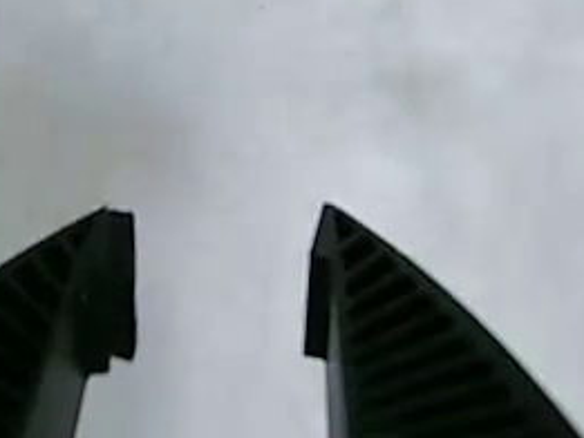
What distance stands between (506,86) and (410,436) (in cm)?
8.0

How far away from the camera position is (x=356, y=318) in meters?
0.11

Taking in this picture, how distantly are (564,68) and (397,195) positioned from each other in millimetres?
32

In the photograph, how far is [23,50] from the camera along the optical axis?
0.15 metres

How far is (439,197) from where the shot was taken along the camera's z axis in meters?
0.16

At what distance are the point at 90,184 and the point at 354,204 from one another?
41 mm

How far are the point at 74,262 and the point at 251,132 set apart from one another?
0.04 m

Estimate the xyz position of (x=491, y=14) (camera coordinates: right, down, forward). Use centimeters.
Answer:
(3.1, -3.2, 15.8)

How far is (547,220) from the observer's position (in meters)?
0.16

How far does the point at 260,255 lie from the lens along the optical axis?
159 mm

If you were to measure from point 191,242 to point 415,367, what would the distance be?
0.204ft

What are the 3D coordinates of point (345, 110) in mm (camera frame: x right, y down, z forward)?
(8, -17, 158)

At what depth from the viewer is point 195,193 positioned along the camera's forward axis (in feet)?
0.52

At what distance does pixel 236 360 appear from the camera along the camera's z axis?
159mm

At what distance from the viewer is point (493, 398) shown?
0.10 metres

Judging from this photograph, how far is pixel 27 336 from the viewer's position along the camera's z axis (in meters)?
0.11

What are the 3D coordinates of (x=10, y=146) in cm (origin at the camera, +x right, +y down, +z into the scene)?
(-4.4, -1.1, 15.6)
